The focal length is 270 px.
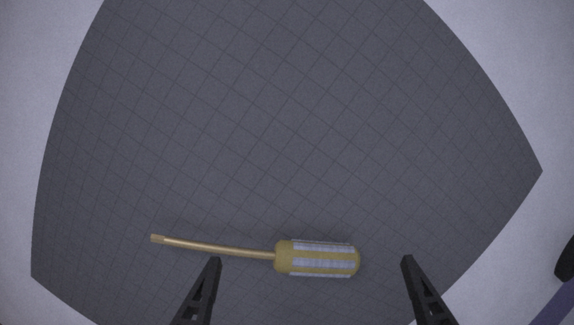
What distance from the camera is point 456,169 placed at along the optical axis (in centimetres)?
16.9

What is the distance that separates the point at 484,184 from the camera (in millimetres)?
175

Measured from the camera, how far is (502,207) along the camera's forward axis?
0.607 feet

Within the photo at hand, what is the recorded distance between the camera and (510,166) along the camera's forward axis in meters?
0.17

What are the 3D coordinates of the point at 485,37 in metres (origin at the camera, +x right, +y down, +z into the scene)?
(0.137, -0.086, 0.140)

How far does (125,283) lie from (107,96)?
5.99 inches

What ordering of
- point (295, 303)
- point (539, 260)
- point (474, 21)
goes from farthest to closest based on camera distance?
point (539, 260), point (295, 303), point (474, 21)

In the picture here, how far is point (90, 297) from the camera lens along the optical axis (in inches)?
7.61

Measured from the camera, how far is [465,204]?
0.590ft

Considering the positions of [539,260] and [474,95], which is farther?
[539,260]

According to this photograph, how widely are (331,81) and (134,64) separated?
11.4 centimetres

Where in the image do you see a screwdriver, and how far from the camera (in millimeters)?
[286, 255], 158 millimeters

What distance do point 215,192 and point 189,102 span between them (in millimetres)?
56

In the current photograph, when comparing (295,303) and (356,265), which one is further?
(295,303)

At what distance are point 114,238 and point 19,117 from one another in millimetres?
124

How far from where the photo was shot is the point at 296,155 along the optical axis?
0.521ft

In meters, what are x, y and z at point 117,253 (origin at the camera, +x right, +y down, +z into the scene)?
(-0.132, 0.070, 0.176)

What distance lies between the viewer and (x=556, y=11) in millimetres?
130
